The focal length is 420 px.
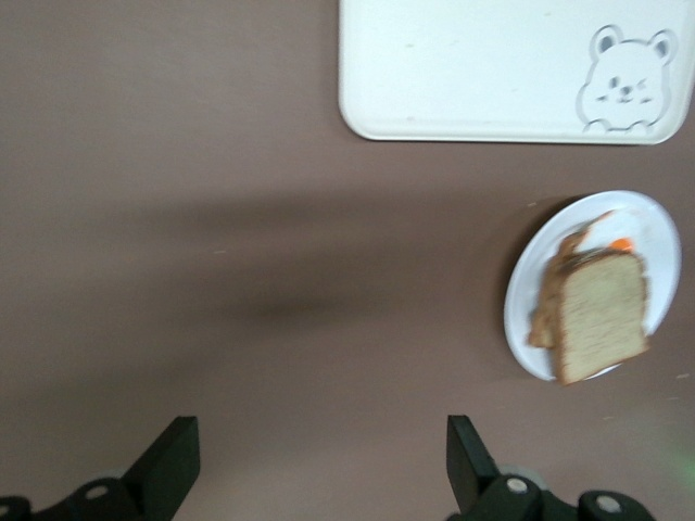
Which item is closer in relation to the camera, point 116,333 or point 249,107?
point 249,107

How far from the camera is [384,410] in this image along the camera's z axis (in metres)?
0.469

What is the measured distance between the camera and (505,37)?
38.4 centimetres

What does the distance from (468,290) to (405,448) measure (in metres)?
0.203

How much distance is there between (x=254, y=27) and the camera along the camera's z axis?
0.332 metres

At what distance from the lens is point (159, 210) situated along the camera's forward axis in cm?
35.1

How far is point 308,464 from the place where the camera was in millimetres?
463

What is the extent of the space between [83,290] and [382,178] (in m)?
0.279

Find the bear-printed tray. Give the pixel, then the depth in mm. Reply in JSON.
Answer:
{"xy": [478, 71], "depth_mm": 386}

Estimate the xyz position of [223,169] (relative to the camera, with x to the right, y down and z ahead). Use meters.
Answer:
(-0.108, -0.081, 0.355)

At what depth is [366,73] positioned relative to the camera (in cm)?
36.2

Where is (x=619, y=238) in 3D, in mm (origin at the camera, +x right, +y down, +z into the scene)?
(284, -29, 441)

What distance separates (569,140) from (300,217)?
0.284 metres

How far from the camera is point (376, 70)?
0.363m

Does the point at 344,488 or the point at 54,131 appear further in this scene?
the point at 344,488

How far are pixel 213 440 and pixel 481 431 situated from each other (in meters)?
0.315

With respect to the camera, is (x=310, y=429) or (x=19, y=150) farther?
(x=310, y=429)

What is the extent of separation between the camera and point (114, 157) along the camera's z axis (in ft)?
1.089

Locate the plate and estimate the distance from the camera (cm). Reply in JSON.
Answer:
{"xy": [657, 232], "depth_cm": 45.7}
